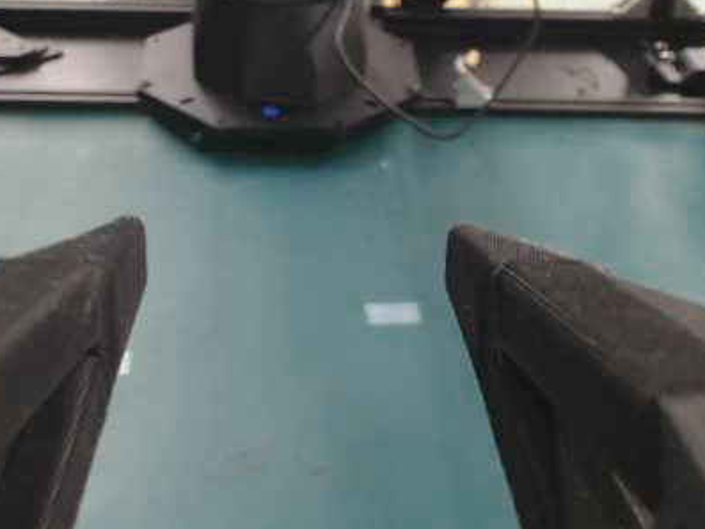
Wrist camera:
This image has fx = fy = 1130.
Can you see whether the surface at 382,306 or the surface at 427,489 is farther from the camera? surface at 382,306
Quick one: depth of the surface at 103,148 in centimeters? 75
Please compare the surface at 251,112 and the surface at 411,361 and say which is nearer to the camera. surface at 411,361
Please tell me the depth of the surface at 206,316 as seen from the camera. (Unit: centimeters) 61
